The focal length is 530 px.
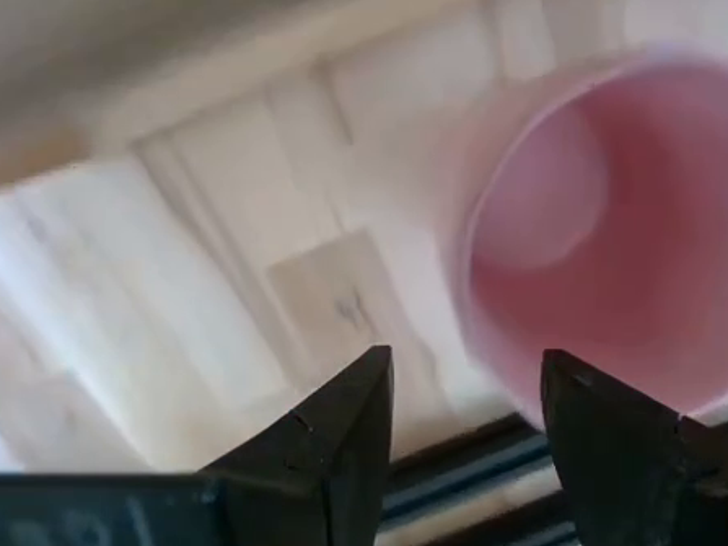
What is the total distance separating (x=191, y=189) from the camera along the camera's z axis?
19.9 cm

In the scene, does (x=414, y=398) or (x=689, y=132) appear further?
(x=414, y=398)

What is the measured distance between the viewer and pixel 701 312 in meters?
0.14

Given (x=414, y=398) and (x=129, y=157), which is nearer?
(x=129, y=157)

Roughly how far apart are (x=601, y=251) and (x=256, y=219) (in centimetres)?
13.0

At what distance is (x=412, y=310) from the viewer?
0.22 m

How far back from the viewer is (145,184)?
0.20 m

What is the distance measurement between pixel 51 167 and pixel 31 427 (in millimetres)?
110

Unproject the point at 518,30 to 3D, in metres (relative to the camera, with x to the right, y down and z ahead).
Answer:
(0.055, -0.086, 0.183)

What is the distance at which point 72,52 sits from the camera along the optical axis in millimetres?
183

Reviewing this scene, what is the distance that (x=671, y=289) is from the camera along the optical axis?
0.15 metres

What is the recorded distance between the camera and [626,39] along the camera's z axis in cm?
18.4

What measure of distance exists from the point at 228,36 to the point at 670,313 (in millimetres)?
167

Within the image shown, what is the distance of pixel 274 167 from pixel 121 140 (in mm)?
52

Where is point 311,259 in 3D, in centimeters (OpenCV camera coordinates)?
(-1.9, -0.5, 21.0)

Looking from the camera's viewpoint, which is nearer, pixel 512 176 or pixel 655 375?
pixel 655 375

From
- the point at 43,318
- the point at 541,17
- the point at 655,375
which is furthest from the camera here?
the point at 43,318

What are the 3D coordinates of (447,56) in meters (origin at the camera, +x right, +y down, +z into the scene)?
(0.030, -0.076, 0.185)

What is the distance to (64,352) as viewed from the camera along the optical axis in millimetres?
220

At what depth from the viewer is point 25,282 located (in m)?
0.21

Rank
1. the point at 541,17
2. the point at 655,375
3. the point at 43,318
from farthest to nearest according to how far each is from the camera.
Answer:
the point at 43,318
the point at 541,17
the point at 655,375

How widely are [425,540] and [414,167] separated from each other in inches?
7.35

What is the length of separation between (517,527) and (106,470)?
7.57 inches
